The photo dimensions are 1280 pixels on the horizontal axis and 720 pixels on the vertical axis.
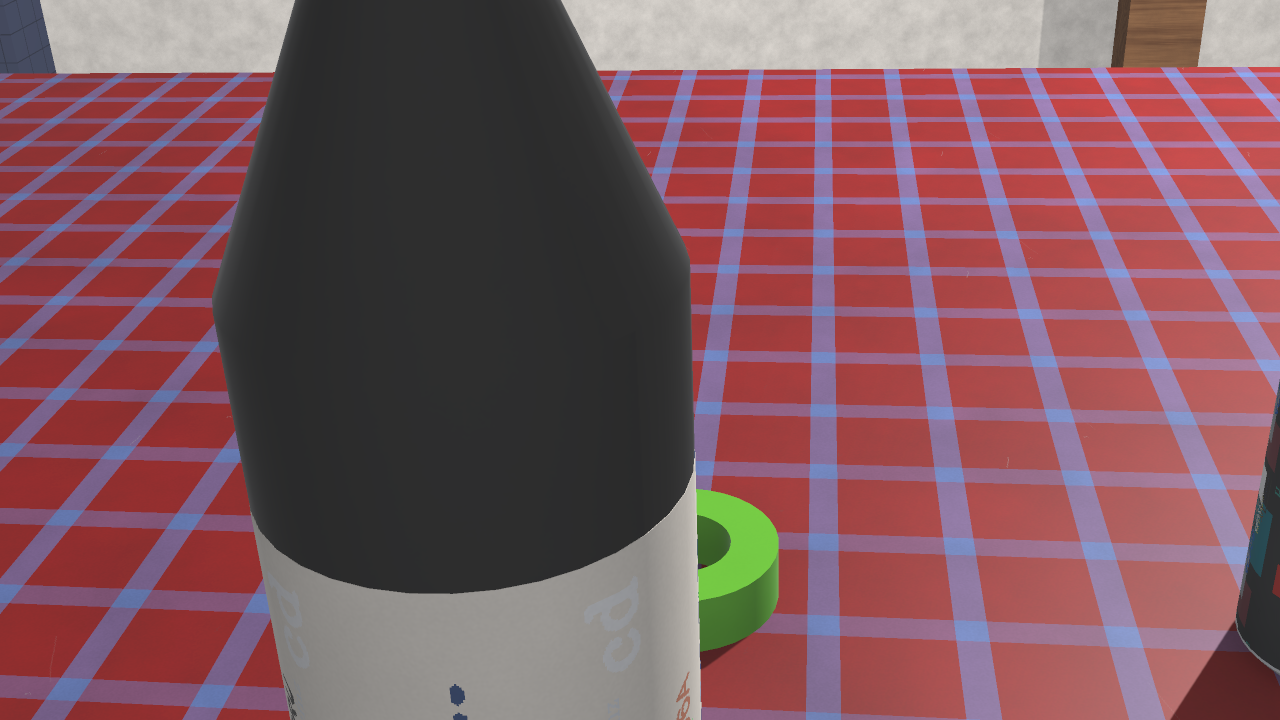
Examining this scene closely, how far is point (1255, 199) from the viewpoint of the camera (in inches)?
29.09

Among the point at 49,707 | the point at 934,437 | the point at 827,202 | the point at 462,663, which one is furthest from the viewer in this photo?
the point at 827,202

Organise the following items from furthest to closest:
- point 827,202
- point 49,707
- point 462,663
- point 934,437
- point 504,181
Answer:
point 827,202
point 934,437
point 49,707
point 462,663
point 504,181

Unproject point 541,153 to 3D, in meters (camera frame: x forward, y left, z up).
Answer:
(0.203, 0.014, 0.029)

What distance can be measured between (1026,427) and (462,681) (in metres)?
0.367

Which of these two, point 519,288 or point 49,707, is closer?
point 519,288

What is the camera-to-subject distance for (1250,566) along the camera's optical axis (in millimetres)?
418

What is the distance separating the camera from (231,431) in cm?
56.7

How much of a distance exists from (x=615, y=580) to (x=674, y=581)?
0.057ft

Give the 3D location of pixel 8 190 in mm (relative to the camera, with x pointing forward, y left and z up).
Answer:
(822, 358, 96)

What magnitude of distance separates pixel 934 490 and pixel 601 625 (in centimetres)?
30.3

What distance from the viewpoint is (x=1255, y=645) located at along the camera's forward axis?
0.418 meters

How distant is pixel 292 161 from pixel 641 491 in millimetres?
72

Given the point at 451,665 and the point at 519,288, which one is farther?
the point at 451,665

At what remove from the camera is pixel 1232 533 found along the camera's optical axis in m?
0.481

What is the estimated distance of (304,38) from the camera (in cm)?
20.3

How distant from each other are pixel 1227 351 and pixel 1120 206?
16.1cm

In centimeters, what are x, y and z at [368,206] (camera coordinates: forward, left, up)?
(19.9, 3.7, 2.1)

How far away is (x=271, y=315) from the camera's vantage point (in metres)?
0.207

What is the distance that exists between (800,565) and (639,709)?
9.39 inches

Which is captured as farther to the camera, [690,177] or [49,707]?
[690,177]

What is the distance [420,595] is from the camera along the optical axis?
0.217 metres

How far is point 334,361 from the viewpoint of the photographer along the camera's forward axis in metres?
0.202
